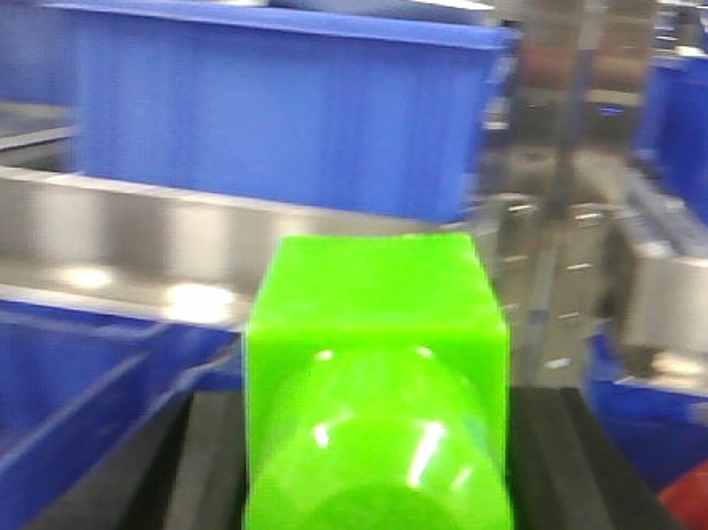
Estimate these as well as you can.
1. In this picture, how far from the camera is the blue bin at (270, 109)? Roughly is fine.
25 inches
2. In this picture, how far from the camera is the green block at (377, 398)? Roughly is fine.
3 inches
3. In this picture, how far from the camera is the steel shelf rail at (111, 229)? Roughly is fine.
25 inches
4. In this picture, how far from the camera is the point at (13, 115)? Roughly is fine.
39 inches
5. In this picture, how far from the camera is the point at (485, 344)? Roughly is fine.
4 inches
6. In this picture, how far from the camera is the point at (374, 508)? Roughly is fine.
3 inches
